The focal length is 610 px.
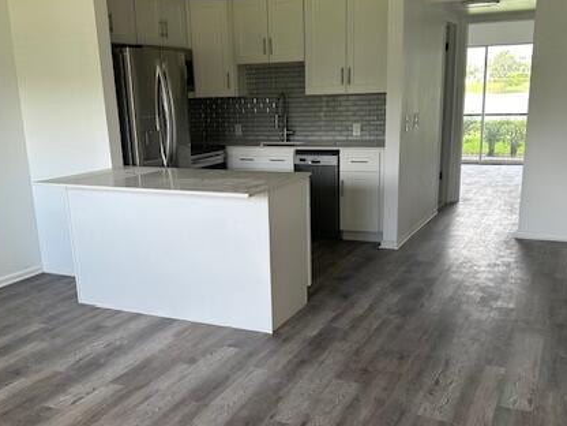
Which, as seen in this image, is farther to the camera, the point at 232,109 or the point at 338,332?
the point at 232,109

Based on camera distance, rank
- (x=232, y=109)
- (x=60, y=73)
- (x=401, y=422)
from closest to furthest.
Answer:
(x=401, y=422), (x=60, y=73), (x=232, y=109)

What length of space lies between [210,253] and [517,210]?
4.53 meters

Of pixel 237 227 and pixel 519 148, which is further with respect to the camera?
pixel 519 148

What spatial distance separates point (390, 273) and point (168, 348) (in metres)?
2.01

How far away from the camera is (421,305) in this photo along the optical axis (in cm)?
403

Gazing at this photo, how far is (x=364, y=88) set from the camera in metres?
5.65

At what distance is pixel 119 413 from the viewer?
2.72 m

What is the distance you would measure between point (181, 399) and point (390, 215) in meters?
3.09

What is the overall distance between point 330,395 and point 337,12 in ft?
12.5

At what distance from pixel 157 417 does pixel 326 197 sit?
3384mm

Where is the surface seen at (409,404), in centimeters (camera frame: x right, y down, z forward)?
(58, 88, 276)

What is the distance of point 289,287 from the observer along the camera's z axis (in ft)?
12.5

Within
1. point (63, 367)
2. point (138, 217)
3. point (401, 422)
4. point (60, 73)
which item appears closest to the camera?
point (401, 422)

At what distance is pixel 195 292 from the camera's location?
12.3 feet

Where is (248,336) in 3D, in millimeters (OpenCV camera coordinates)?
(-205, 726, 3553)

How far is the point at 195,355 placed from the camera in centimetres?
331

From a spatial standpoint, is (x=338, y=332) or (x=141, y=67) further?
(x=141, y=67)

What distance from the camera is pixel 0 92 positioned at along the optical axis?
4.64 metres

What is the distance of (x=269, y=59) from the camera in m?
5.94

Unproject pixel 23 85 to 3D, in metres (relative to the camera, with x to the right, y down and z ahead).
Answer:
(-2.02, -0.99, 4.77)

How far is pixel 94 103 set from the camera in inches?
178

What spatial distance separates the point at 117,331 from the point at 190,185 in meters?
1.00
